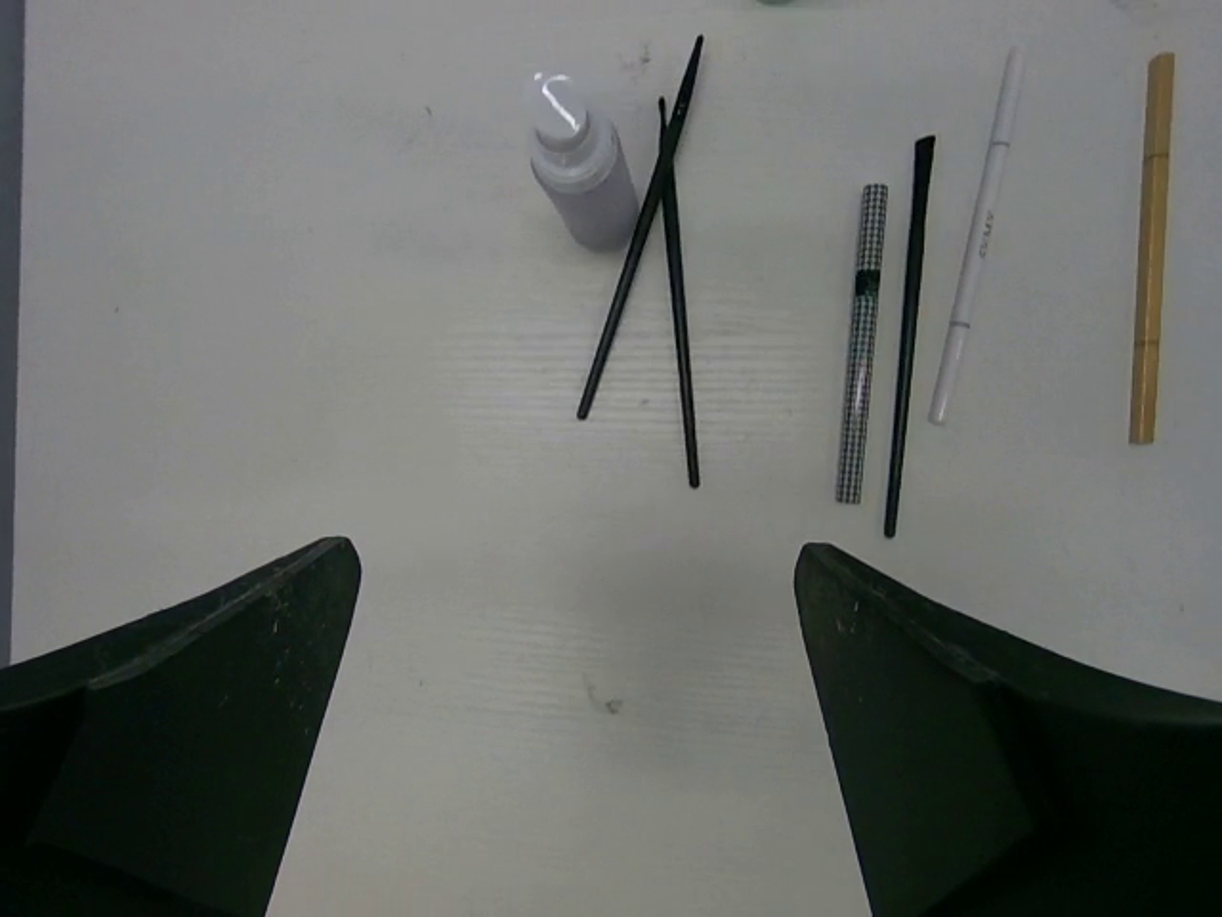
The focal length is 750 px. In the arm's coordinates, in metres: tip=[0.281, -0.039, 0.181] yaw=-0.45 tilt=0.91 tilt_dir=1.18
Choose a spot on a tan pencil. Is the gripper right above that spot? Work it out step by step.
Tan pencil: pixel (1150, 251)
Where the gripper would land: (620, 520)
Error right in the image ≈ 0.208 m
Error up in the image ≈ 0.107 m
Image right, in the arm's axes = (cos(yaw), sin(yaw)) = (cos(-0.45), sin(-0.45)) = (0.900, -0.435)
Image up, in the arm's axes = (-sin(yaw), cos(yaw)) = (0.435, 0.900)
Move = error right * image right + error up * image up = 0.208 * (0.900, -0.435) + 0.107 * (0.435, 0.900) = (0.234, 0.006) m
Goal = tip + move = (0.281, -0.039) + (0.234, 0.006) = (0.515, -0.033) m
Length of the move = sqrt(0.234^2 + 0.006^2) = 0.234 m
Lined up (within 0.02 m)? 0.234 >= 0.02, so no
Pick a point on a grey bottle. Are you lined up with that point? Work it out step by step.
Grey bottle: pixel (577, 172)
Where the gripper would land: (620, 520)
Error right in the image ≈ -0.009 m
Error up in the image ≈ 0.111 m
Image right, in the arm's axes = (cos(yaw), sin(yaw)) = (cos(-0.45), sin(-0.45)) = (0.900, -0.435)
Image up, in the arm's axes = (-sin(yaw), cos(yaw)) = (0.435, 0.900)
Move = error right * image right + error up * image up = -0.009 * (0.900, -0.435) + 0.111 * (0.435, 0.900) = (0.040, 0.104) m
Goal = tip + move = (0.281, -0.039) + (0.040, 0.104) = (0.321, 0.065) m
Length of the move = sqrt(0.040^2 + 0.104^2) = 0.111 m
Lined up (within 0.02 m)? 0.111 >= 0.02, so no
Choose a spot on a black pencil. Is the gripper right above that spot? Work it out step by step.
Black pencil: pixel (907, 335)
Where the gripper would land: (620, 520)
Error right in the image ≈ 0.117 m
Error up in the image ≈ 0.075 m
Image right, in the arm's axes = (cos(yaw), sin(yaw)) = (cos(-0.45), sin(-0.45)) = (0.900, -0.435)
Image up, in the arm's axes = (-sin(yaw), cos(yaw)) = (0.435, 0.900)
Move = error right * image right + error up * image up = 0.117 * (0.900, -0.435) + 0.075 * (0.435, 0.900) = (0.138, 0.017) m
Goal = tip + move = (0.281, -0.039) + (0.138, 0.017) = (0.419, -0.022) m
Length of the move = sqrt(0.138^2 + 0.017^2) = 0.139 m
Lined up (within 0.02 m)? 0.139 >= 0.02, so no
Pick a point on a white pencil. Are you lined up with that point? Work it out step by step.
White pencil: pixel (978, 237)
Where the gripper would land: (620, 520)
Error right in the image ≈ 0.144 m
Error up in the image ≈ 0.114 m
Image right, in the arm's axes = (cos(yaw), sin(yaw)) = (cos(-0.45), sin(-0.45)) = (0.900, -0.435)
Image up, in the arm's axes = (-sin(yaw), cos(yaw)) = (0.435, 0.900)
Move = error right * image right + error up * image up = 0.144 * (0.900, -0.435) + 0.114 * (0.435, 0.900) = (0.179, 0.040) m
Goal = tip + move = (0.281, -0.039) + (0.179, 0.040) = (0.460, 0.001) m
Length of the move = sqrt(0.179^2 + 0.040^2) = 0.183 m
Lined up (within 0.02 m)? 0.183 >= 0.02, so no
